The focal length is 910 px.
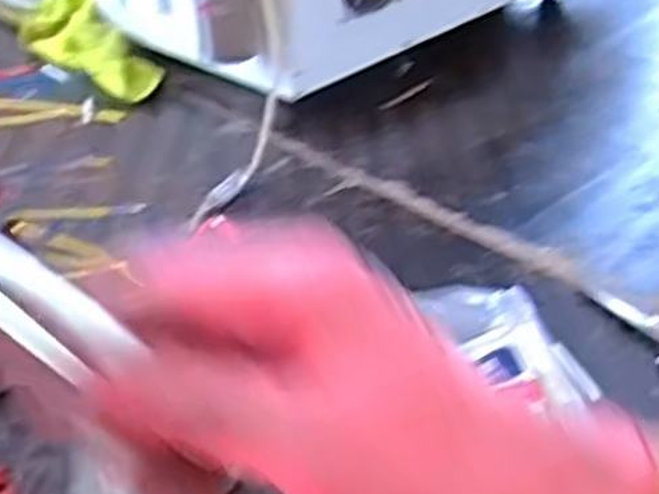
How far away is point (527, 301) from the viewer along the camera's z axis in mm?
769

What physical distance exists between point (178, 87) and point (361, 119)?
24.9cm

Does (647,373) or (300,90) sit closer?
(647,373)

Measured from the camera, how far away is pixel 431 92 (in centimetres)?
115.4

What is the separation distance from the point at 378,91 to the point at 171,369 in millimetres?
1001

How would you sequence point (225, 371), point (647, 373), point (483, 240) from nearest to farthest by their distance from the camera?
point (225, 371), point (647, 373), point (483, 240)

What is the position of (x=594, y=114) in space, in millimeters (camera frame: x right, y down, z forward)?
(346, -174, 1163)

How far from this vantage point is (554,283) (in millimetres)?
792

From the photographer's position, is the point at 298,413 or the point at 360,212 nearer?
the point at 298,413

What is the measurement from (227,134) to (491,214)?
1.047 feet

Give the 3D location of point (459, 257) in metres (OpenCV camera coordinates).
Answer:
(0.119, 0.009, 0.827)

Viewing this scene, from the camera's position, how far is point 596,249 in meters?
0.888

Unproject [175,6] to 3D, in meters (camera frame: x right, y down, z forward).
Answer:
(-0.188, -0.296, 1.120)

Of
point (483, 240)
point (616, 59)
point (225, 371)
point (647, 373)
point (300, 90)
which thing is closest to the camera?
point (225, 371)

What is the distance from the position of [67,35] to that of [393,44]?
44.0 cm

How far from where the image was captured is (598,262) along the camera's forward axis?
2.835 ft

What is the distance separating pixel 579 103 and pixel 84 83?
63.4 centimetres

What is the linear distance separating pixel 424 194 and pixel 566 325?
23.6 centimetres

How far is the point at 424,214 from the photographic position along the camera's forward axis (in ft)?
2.952

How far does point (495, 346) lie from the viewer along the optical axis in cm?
72.3

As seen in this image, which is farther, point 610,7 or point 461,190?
point 610,7

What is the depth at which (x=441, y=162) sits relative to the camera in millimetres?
983

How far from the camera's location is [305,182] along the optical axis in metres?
0.942
